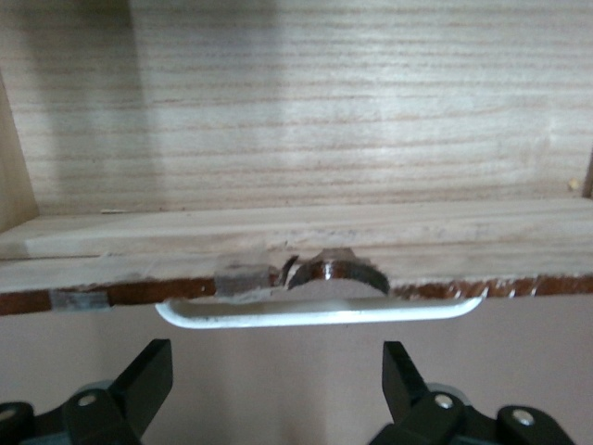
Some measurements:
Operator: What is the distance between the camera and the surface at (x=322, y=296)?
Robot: Around 14.5 centimetres
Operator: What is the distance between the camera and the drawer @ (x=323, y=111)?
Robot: Around 17.9 centimetres
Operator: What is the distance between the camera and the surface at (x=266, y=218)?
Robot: Around 17.5 centimetres
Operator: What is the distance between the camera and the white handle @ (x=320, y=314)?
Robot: Around 17.6 centimetres
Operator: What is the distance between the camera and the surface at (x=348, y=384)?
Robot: Around 36.0 centimetres
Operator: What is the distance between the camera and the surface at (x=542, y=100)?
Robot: Around 18.2 centimetres
